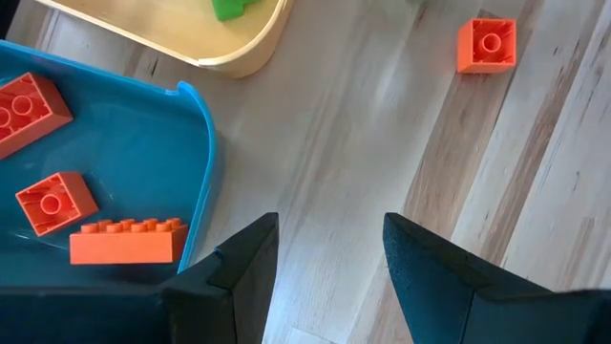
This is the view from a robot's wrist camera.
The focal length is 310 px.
Q1. is the robot's hand on the left or right of the long red-orange block at column 128, row 242 in this shot?
A1. right

Q2. Is the gap between the gripper fingertips and the blue bin at column 136, row 141 at most 40 centimetres, measured in a straight line? (yes/no)
A2. yes

Q3. If the robot picked up the blue bin at column 136, row 141, which way would it have to carry it in the image to reach the red block at column 55, row 201, down or up?
A3. down

Q4. Up or down in the image: which way must the long red-orange block at column 128, row 242 move to reach the blue bin at column 136, row 141?
A4. up

